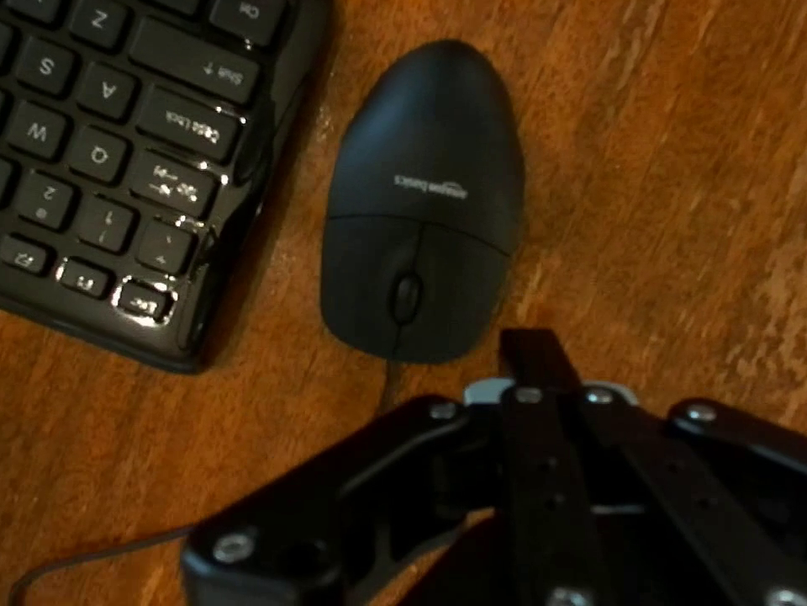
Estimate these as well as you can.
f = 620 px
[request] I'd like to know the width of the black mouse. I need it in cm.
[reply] 6.1 cm.
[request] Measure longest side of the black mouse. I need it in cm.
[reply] 10.4 cm.
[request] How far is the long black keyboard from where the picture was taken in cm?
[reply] 18.8 cm.
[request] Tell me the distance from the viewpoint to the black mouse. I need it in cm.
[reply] 18.1 cm.
